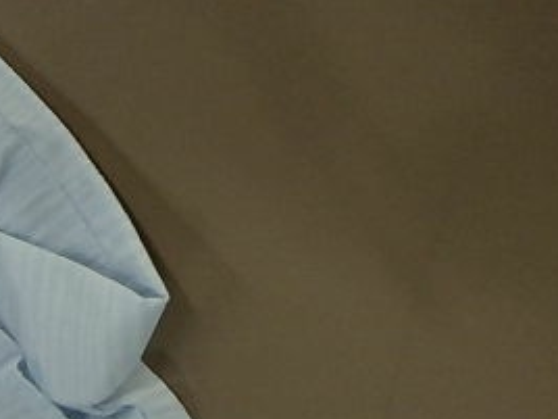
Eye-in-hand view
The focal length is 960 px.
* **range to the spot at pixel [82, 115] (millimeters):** 285
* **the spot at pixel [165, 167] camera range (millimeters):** 281
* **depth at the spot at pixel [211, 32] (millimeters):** 264
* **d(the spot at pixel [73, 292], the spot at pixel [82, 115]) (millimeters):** 54
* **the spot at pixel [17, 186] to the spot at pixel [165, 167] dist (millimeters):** 50
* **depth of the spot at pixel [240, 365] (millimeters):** 291
